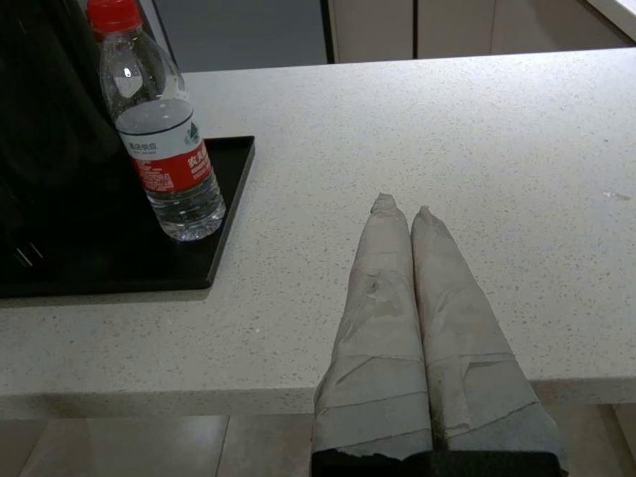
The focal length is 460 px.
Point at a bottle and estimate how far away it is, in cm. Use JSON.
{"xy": [147, 97], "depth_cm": 34.7}
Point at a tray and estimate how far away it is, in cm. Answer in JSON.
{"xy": [134, 261], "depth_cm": 41.0}
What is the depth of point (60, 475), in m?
1.076
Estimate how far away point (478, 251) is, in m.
0.405
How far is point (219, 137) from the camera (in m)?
0.562
